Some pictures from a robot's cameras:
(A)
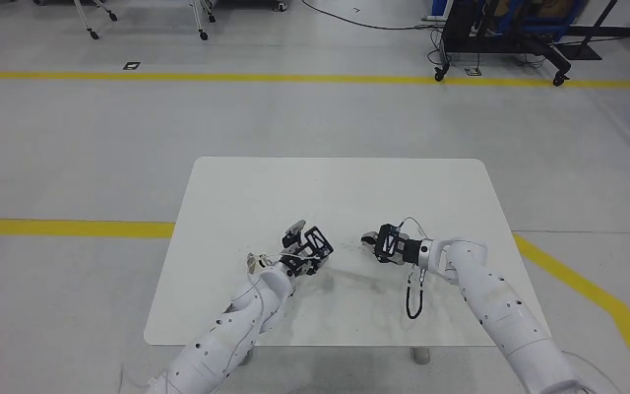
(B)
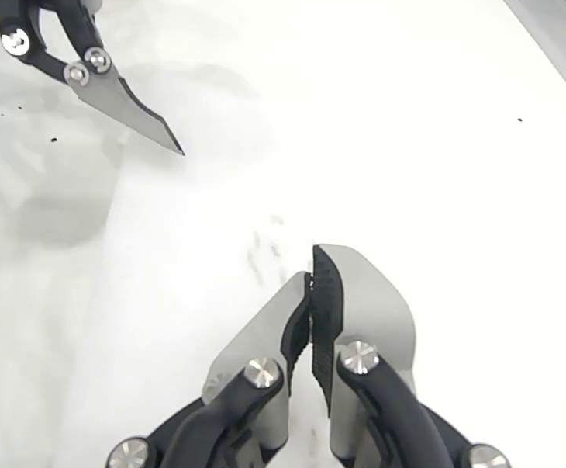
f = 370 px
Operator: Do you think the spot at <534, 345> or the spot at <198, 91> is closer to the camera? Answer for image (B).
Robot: The spot at <534, 345>.
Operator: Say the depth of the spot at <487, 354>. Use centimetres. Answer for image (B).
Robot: 19.3 centimetres.
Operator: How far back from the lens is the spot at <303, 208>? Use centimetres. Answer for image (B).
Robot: 21.8 centimetres.
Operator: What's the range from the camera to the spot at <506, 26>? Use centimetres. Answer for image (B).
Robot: 37.3 centimetres.
